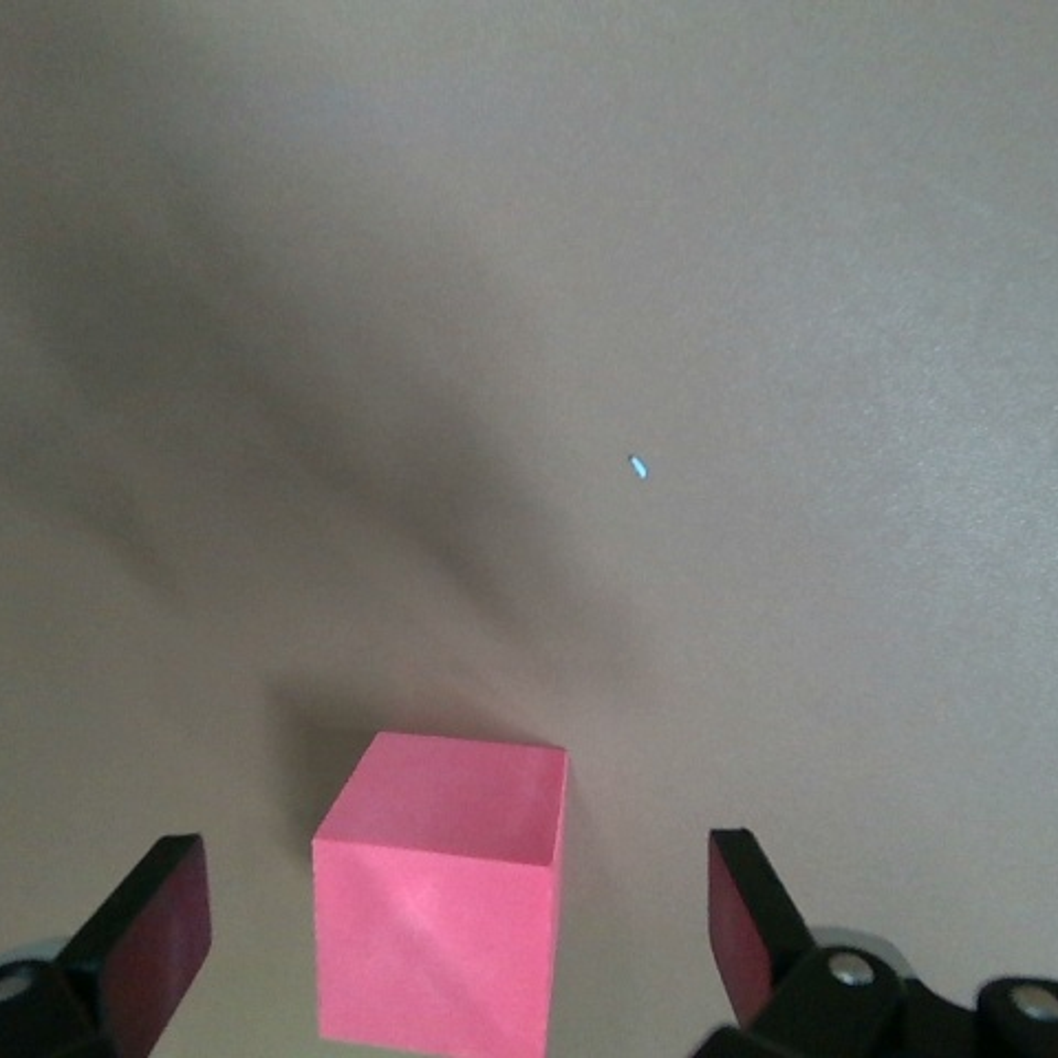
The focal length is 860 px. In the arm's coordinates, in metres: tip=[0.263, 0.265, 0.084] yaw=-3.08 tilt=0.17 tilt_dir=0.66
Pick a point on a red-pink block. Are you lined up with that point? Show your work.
Red-pink block: at (439, 836)
Going straight down, the gripper lands at: (519, 673)
Offset right in the picture ~ -0.012 m
Offset up in the picture ~ -0.021 m
Picture right, in the arm's axes = (cos(yaw), sin(yaw)) = (cos(-3.08), sin(-3.08)) = (-0.998, -0.062)
Picture up, in the arm's axes = (-sin(yaw), cos(yaw)) = (0.062, -0.998)
Move = offset right * picture right + offset up * picture up = -0.012 * (-0.998, -0.062) + (-0.021) * (0.062, -0.998) = (0.011, 0.022) m
New position = tip + move = (0.263, 0.265) + (0.011, 0.022) = (0.274, 0.287) m
Distance to move = sqrt(0.011**2 + 0.022**2) = 0.025 m
Lined up (within 0.02 m)? 0.025 >= 0.02, so no
